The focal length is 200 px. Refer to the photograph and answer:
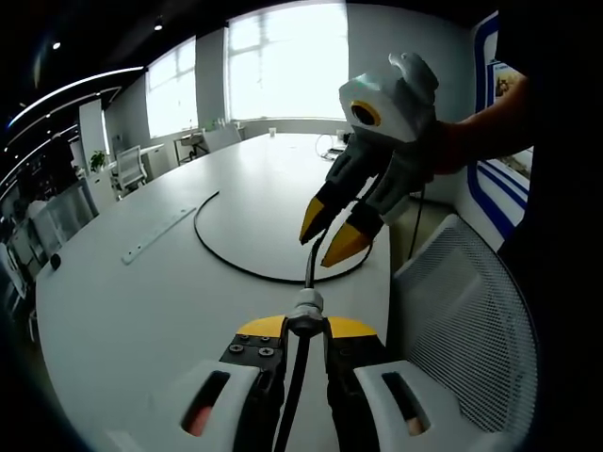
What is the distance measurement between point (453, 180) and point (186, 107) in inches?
169.99

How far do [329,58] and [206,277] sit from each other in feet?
8.534

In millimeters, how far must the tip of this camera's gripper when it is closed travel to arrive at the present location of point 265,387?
64

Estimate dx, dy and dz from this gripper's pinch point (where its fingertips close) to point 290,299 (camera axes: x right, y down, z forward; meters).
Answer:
(-0.027, 0.056, 0.192)

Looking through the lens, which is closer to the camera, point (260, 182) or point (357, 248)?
point (357, 248)

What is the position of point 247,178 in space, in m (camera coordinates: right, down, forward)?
(-0.235, -0.205, 0.773)

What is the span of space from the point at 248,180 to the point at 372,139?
0.658m

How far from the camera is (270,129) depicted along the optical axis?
5.962ft

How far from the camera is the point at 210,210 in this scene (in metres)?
0.554

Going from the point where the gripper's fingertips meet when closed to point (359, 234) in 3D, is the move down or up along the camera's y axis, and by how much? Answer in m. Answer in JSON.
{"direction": "up", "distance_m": 0.053}

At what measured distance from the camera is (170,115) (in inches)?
109.52

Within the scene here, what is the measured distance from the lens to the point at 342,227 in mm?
175

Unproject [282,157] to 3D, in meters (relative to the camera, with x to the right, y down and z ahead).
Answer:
(-0.124, -0.387, 1.035)

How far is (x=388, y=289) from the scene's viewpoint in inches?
12.49

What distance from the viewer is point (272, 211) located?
543mm

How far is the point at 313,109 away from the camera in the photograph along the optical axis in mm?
2192

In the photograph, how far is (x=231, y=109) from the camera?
2480 millimetres

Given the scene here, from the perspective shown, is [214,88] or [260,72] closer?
[260,72]

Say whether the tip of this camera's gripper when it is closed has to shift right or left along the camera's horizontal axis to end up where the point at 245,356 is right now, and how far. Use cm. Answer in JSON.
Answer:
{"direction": "left", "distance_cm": 2.8}

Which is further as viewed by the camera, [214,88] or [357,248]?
[214,88]

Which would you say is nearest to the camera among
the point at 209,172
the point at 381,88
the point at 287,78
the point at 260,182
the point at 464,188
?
the point at 381,88

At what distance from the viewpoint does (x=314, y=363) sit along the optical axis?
21.7cm

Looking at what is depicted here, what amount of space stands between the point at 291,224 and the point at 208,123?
10.137 ft

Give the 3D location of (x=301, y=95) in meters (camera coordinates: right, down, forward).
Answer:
(-0.051, -1.691, 2.127)

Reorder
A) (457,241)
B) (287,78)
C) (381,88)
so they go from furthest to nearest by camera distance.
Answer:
(287,78)
(457,241)
(381,88)

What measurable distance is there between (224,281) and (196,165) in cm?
98.7

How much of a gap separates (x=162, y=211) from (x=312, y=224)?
24.33 inches
